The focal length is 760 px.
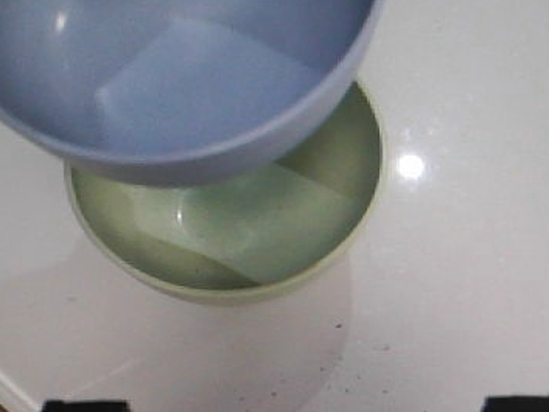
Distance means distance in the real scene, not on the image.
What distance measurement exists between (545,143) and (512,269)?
7.6 cm

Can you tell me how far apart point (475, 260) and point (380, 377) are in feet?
0.25

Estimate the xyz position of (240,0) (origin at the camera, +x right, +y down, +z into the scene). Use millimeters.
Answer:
(-13, -77, 295)

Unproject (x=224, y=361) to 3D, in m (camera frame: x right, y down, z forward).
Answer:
(-0.022, 0.069, 0.338)

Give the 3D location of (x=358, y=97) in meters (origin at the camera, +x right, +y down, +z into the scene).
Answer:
(0.036, -0.047, 0.333)

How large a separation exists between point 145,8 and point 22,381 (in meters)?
0.17

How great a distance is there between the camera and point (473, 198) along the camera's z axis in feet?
1.24

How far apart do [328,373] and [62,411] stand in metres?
0.24

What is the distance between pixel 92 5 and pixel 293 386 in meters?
0.18

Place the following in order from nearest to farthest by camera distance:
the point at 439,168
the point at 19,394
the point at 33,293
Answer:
the point at 19,394 < the point at 33,293 < the point at 439,168

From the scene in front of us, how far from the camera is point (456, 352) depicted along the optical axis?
341 mm

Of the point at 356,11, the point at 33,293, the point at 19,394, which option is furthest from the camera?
the point at 33,293

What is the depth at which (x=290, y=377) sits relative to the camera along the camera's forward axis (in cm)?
33.5

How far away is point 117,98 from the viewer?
28.4 cm

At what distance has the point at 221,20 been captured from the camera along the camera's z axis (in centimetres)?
29.6

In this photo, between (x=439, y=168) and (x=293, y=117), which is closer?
(x=293, y=117)

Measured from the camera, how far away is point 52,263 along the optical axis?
14.25 inches

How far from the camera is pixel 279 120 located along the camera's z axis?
0.717ft

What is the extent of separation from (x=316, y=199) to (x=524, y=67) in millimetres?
151

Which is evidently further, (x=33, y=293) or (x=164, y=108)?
(x=33, y=293)

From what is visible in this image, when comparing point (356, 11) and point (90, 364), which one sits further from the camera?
point (90, 364)

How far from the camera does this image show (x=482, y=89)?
412mm

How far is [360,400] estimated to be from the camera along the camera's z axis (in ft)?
1.08
